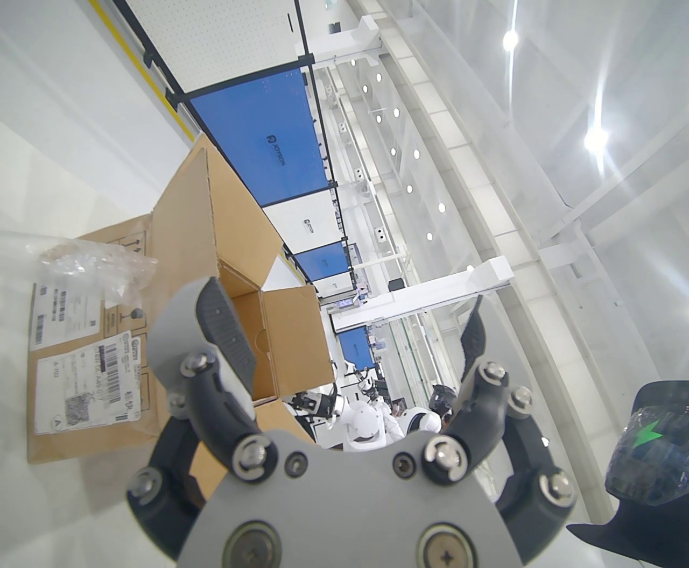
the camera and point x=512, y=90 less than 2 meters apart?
no
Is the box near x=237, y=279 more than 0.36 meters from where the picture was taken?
yes
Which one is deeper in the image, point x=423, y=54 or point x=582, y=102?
point x=423, y=54
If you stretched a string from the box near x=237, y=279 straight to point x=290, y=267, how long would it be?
4.22 meters
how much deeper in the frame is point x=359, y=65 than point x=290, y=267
3.20 meters
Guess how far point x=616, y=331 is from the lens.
3.81 meters
